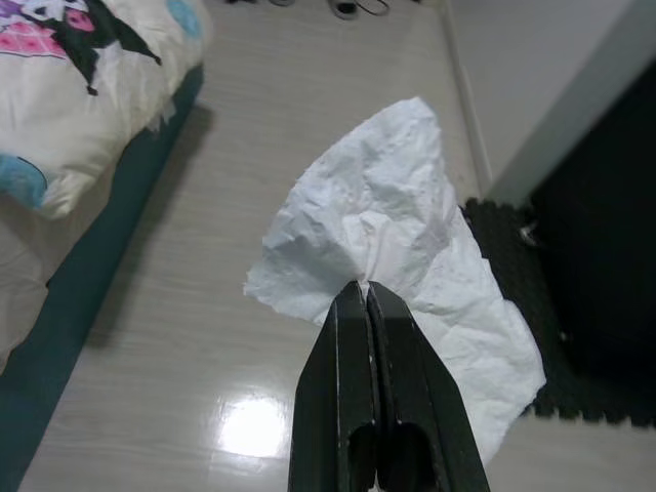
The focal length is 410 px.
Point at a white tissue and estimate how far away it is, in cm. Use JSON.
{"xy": [372, 212], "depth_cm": 12.4}
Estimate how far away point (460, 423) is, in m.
0.068
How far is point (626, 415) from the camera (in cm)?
90.6
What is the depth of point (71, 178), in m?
0.521
